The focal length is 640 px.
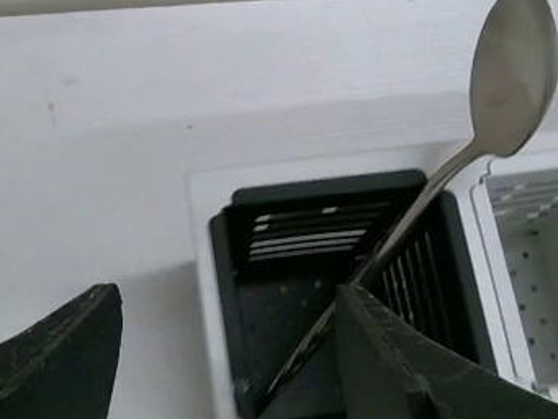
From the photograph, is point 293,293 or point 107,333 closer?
point 107,333

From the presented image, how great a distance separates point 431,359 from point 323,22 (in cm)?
33.0

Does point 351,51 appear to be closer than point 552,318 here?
No

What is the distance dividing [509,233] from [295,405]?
0.14 meters

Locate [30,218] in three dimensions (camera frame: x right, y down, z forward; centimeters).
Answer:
(-13.4, 0.5, 33.9)

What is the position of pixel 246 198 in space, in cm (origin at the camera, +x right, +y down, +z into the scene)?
(-1.1, -0.4, 21.6)

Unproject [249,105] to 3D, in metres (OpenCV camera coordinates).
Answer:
(-0.017, -0.060, 0.373)

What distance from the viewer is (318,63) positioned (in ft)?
1.27

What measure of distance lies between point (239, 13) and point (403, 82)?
0.352 ft

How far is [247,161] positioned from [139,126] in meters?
0.07

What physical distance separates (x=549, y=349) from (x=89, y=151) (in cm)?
26.3

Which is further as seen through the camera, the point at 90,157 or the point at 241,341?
the point at 90,157

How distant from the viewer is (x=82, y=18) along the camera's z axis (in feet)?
1.25

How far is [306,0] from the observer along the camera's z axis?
0.40 metres

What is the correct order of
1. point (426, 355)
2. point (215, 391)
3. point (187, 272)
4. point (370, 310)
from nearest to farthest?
point (426, 355) → point (370, 310) → point (215, 391) → point (187, 272)

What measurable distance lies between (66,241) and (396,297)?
176mm

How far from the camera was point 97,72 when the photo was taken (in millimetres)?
370

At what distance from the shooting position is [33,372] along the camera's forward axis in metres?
0.09

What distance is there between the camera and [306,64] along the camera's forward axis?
0.39m

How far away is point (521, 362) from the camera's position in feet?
0.68

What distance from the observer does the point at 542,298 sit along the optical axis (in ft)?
1.07

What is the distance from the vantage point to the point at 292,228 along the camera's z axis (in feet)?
0.82

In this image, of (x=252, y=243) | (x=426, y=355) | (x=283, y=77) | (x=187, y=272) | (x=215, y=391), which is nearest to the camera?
(x=426, y=355)
